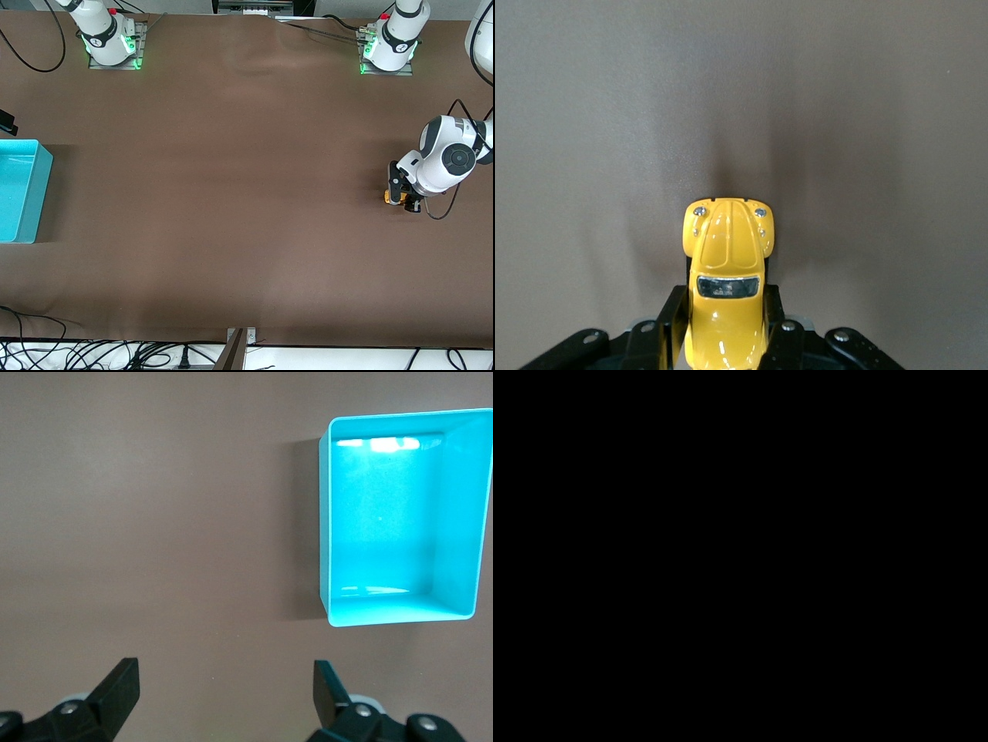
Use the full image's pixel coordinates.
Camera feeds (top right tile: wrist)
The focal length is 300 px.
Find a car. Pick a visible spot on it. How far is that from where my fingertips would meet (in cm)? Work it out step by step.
Where the fingertips would meet: pixel (724, 301), depth: about 16.4 cm
Car: pixel (726, 289), depth: about 13.7 cm
Ahead = object depth - fingertip depth = 13.7 - 16.4 = -2.7 cm
Right of the fingertips: about 0.3 cm
Down from the fingertips: about -1.6 cm
Distance = sqrt(ahead^2 + right^2 + down^2) = sqrt((-2.7)^2 + 0.3^2 + (-1.6)^2) = 3.2 cm
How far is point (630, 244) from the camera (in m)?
0.163
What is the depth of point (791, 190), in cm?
16.3
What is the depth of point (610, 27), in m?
0.143
